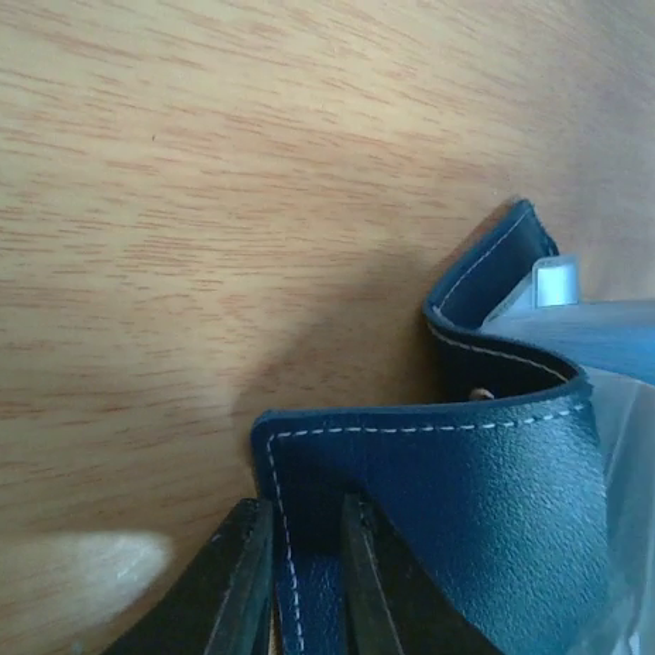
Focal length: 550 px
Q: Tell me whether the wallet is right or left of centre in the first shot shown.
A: Right.
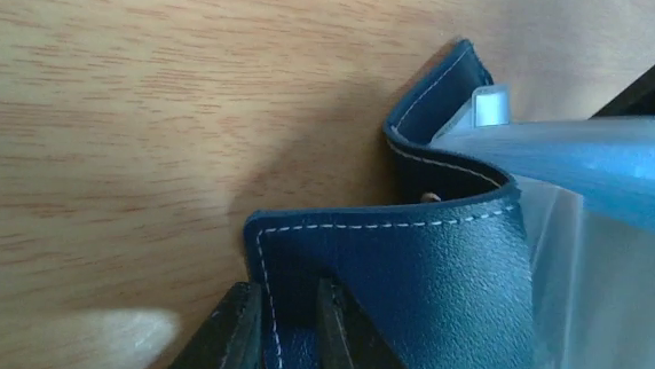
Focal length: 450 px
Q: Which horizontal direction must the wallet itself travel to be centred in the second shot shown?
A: Left.
